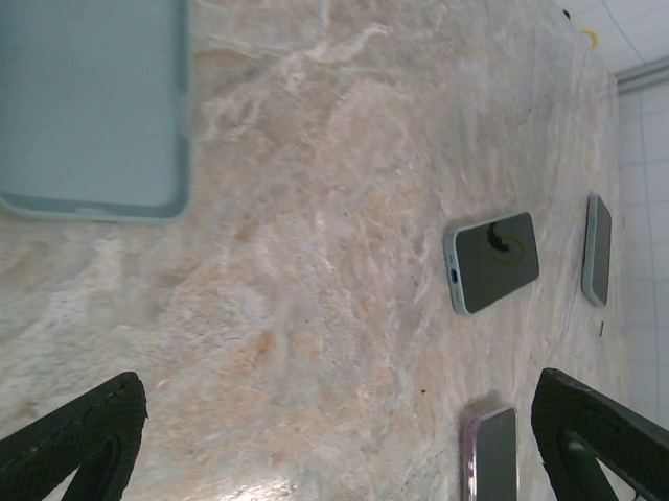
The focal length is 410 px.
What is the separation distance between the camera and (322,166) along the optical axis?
253 mm

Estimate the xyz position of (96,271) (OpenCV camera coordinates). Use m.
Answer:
(-0.098, 0.008, 0.169)

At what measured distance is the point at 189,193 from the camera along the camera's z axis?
19.7cm

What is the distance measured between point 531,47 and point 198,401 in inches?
20.32

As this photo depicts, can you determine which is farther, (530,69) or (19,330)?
(530,69)

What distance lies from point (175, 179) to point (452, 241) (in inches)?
8.61

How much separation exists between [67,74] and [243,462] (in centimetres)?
19.5

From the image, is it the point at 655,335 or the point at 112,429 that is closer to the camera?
the point at 112,429

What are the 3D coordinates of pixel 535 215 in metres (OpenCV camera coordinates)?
(0.225, -0.041, 0.454)

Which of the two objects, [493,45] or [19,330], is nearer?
[19,330]

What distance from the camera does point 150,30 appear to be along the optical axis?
0.19 m

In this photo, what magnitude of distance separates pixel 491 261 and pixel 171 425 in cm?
28.7

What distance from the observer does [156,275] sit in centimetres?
18.5

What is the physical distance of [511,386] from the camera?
397mm

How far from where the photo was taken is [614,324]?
0.62 m

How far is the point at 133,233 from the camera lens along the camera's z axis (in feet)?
0.59

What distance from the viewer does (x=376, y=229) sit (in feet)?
0.93
